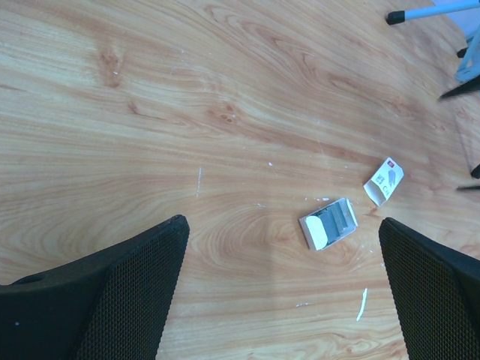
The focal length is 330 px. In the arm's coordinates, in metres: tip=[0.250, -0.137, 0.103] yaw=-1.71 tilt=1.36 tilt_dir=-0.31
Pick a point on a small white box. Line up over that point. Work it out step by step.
Small white box: at (385, 180)
Where the gripper would land: (194, 254)
Offset right in the image ~ 0.201 m
Offset up in the image ~ 0.108 m
Image right, in the arm's axes = (cos(yaw), sin(yaw)) = (cos(-1.71), sin(-1.71)) = (-0.139, -0.990)
Image up, in the arm's axes = (-sin(yaw), cos(yaw)) = (0.990, -0.139)
Move = offset right * image right + offset up * image up = 0.201 * (-0.139, -0.990) + 0.108 * (0.990, -0.139) = (0.079, -0.214) m
New position = tip + move = (0.250, -0.137) + (0.079, -0.214) = (0.329, -0.351) m
Distance to move = sqrt(0.079**2 + (-0.214)**2) = 0.228 m
Lined up before moving (within 0.02 m)? 0.228 >= 0.02, so no
